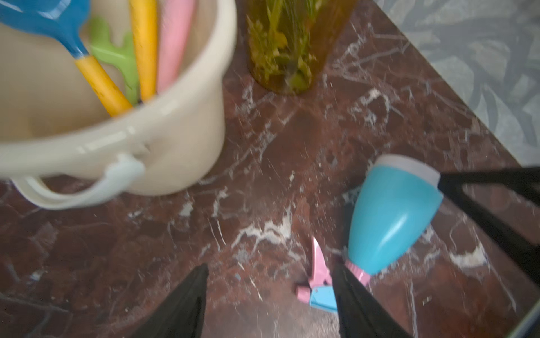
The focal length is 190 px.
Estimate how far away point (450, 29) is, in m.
0.421
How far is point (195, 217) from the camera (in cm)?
25.8
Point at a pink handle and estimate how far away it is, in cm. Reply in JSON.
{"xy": [177, 35], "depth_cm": 18.5}
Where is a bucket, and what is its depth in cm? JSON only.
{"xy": [139, 148], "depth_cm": 10.2}
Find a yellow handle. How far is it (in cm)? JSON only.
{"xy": [147, 76], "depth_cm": 21.3}
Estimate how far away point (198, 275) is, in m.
0.087
